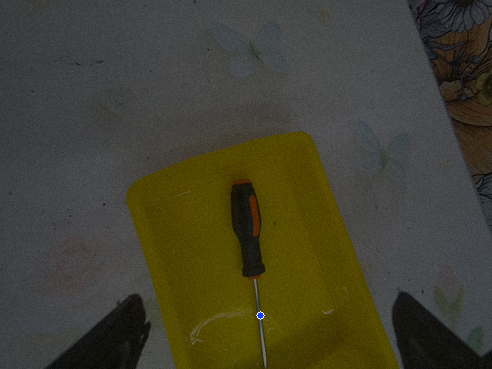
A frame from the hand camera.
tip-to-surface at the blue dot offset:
1.2 cm to the left, then 17.3 cm down, then 11.9 cm forward
